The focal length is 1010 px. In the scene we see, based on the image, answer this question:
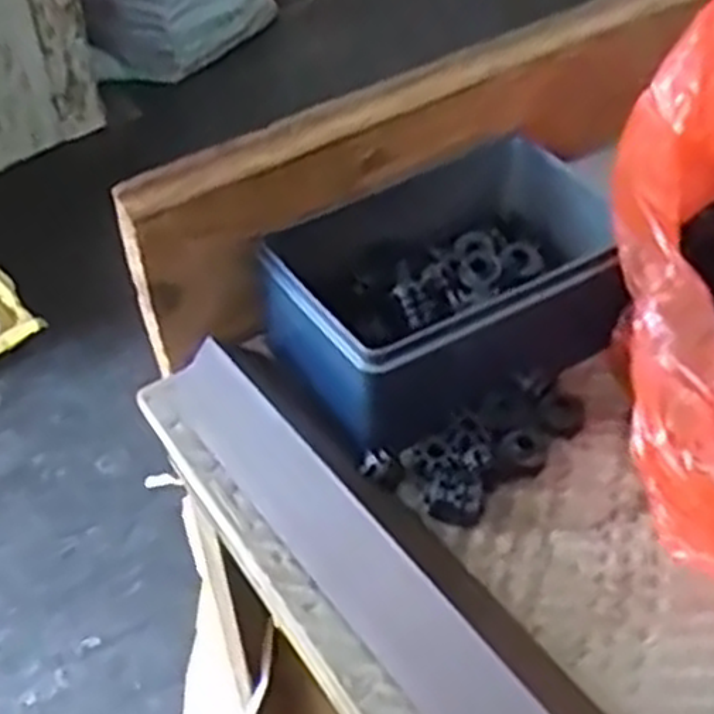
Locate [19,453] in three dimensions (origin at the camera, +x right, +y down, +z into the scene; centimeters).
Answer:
(-53.5, 15.2, 156.2)

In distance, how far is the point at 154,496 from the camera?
1.423m

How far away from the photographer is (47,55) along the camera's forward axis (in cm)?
204.7

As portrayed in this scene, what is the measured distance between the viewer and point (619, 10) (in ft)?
1.624

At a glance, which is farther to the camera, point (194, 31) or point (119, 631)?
point (194, 31)

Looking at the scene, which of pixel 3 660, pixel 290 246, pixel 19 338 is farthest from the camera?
pixel 19 338

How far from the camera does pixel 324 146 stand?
43.3cm

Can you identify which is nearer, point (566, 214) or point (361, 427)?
point (361, 427)

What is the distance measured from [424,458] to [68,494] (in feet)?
3.870

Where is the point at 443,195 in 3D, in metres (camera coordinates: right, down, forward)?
(0.041, -0.077, 0.491)

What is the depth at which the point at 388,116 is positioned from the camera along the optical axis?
0.445 m

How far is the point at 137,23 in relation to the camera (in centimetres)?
222.8

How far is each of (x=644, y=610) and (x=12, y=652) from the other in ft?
3.691

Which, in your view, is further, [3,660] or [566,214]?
[3,660]

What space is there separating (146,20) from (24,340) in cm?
93.4

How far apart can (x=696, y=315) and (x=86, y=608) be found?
1.130 m

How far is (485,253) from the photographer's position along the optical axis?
1.551ft

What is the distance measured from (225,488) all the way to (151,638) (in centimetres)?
94.0

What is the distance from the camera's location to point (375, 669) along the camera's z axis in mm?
352

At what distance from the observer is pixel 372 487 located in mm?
407

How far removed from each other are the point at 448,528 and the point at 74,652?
39.63 inches

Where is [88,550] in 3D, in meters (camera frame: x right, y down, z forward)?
(-0.383, 0.276, 1.409)

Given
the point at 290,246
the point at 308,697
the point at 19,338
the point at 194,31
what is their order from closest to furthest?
the point at 290,246, the point at 308,697, the point at 19,338, the point at 194,31
